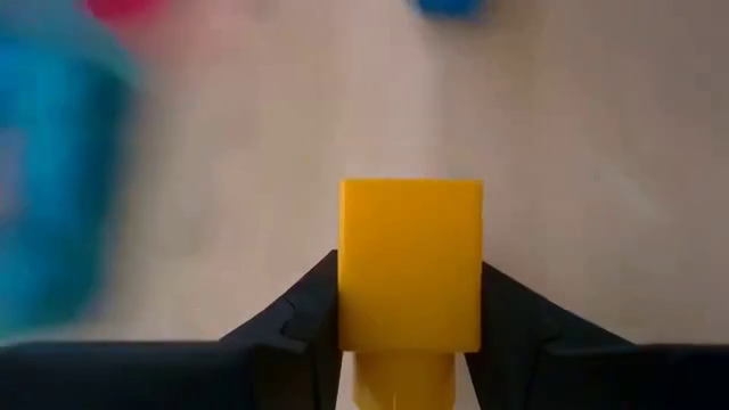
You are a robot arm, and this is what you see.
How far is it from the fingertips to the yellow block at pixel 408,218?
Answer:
36mm
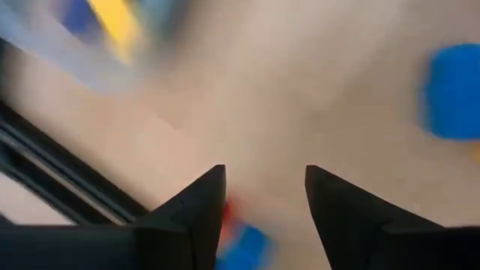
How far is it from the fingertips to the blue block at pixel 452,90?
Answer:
137mm
